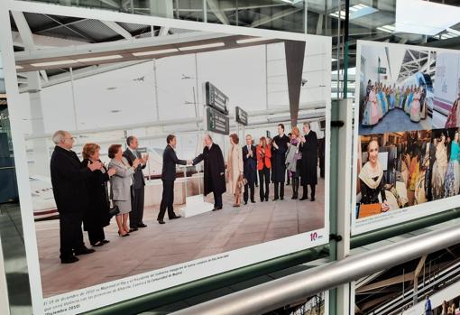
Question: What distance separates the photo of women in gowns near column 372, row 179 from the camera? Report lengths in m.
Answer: 1.620

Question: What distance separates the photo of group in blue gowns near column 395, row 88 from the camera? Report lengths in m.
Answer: 1.609

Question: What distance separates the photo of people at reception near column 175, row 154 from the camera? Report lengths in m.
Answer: 1.239

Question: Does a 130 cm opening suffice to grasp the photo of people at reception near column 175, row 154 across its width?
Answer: Yes.

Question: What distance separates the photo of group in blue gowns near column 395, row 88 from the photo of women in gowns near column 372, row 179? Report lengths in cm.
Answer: 34.2

